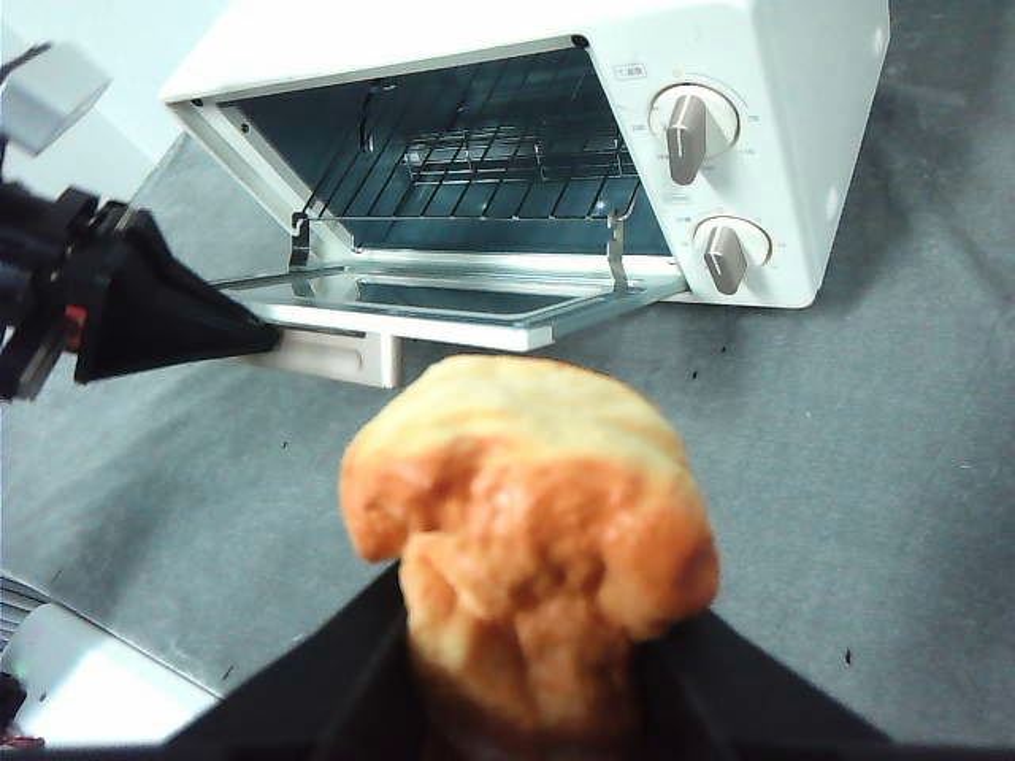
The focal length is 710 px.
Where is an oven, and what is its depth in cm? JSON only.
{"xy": [746, 95], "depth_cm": 26.7}
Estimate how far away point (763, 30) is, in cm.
24.7
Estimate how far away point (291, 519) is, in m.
0.48
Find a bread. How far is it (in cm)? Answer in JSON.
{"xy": [532, 523], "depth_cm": 7.7}
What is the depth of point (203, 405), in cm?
59.1
